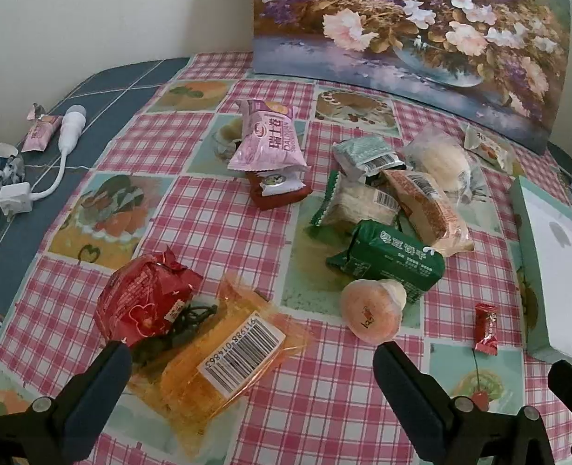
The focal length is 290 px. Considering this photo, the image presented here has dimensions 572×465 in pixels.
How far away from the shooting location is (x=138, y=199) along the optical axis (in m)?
0.262

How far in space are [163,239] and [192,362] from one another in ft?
0.436

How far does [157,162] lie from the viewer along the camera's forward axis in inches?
11.64

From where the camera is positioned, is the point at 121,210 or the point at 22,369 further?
the point at 121,210

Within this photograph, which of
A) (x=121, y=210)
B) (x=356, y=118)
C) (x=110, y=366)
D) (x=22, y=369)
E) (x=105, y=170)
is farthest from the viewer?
(x=356, y=118)

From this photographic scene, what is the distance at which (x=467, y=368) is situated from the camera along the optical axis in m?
0.176

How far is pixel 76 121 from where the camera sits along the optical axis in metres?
0.328

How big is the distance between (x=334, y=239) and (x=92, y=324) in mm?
216

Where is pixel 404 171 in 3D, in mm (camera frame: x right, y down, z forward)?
(116, -61, 258)

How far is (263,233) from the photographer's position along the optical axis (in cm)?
24.2

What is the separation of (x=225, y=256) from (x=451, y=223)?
0.191 metres

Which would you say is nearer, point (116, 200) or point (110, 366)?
point (110, 366)

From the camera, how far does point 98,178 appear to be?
28.2cm

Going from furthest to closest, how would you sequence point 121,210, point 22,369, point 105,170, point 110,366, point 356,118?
1. point 356,118
2. point 105,170
3. point 121,210
4. point 22,369
5. point 110,366

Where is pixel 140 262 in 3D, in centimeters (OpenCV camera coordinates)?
(-9.9, 1.9, 17.7)

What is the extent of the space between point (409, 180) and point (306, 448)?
0.231 metres

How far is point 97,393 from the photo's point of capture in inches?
2.43

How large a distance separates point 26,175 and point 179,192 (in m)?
0.290

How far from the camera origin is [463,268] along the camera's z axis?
23.1 centimetres

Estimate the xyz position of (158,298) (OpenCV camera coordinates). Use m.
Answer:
(-0.084, 0.043, 0.172)

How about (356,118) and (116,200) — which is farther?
(356,118)

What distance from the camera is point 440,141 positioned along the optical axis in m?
0.275

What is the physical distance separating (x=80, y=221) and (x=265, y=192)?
19.8 centimetres
